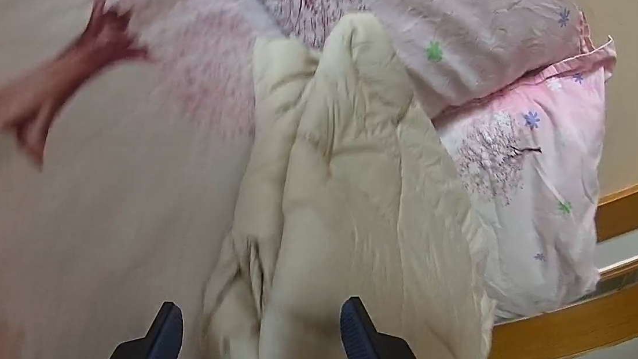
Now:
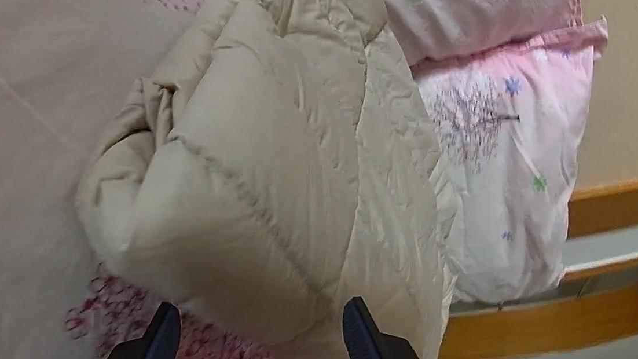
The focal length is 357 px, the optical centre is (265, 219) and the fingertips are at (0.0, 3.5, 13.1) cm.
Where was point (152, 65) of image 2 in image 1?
[230, 206]
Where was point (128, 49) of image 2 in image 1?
[207, 197]
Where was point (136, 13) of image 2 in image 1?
[204, 157]
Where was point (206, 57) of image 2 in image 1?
[278, 211]
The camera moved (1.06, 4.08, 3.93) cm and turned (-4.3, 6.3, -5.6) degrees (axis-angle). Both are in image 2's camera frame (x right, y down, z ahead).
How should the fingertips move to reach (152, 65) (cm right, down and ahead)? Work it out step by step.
Match in image 1: (230, 206)
Lens distortion: too large to triangulate
Estimated depth ≈ 13.1 cm
Right of the camera ≈ -4.6 cm
Down from the camera ≈ -6.3 cm
Offset = (right, down, depth) - fingertips = (-4.6, -6.3, 13.1) - (0.0, 3.5, 13.1) = (-4.6, -9.8, 0.0) cm
Between the fingers? no
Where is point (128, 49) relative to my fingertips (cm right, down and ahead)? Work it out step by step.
Match in image 1: (207, 197)
Lens distortion: too large to triangulate
Estimated depth ≈ 12.1 cm
Right of the camera ≈ -5.4 cm
Down from the camera ≈ -6.7 cm
Offset = (right, down, depth) - fingertips = (-5.4, -6.7, 12.1) - (0.0, 3.5, 13.1) = (-5.4, -10.2, -1.0) cm
Between the fingers? no
